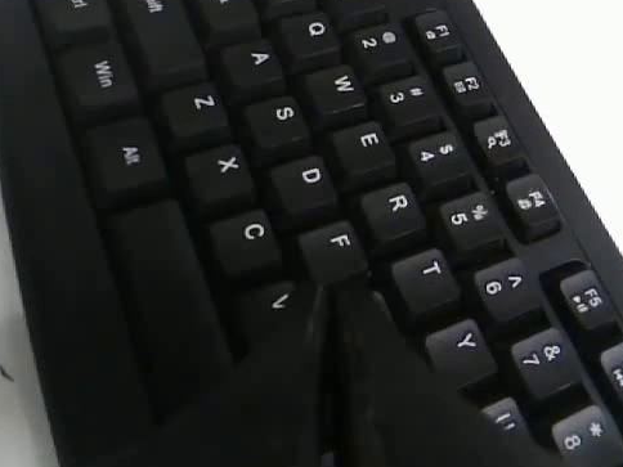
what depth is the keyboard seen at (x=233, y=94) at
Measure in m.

Around 0.166 m.

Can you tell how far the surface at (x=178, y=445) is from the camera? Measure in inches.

Approximately 2.5 in.

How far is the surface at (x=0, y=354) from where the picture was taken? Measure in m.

0.153 m or so.

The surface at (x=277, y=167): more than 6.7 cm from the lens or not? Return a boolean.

true

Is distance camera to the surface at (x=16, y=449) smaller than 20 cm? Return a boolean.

true

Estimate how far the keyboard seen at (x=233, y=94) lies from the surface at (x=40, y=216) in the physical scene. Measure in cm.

They're about 5.6 cm apart.

